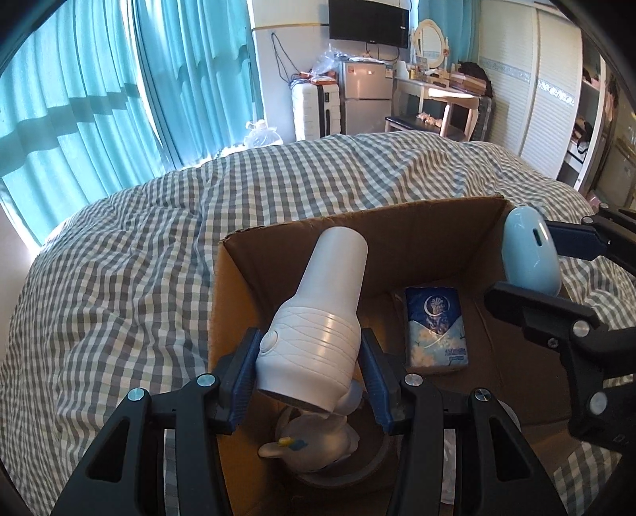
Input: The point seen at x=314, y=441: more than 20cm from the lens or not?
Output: no
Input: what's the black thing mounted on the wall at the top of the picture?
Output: a flat-screen TV
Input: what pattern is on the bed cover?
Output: dark and white checks
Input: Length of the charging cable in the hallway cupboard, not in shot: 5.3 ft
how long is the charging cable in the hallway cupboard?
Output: The charging cable is 5.3 ft long.
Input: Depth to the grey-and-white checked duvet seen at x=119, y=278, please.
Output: 22cm
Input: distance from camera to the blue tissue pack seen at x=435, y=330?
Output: 18cm
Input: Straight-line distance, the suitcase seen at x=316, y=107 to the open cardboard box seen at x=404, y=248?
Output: 164cm
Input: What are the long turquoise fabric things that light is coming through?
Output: They're curtains.
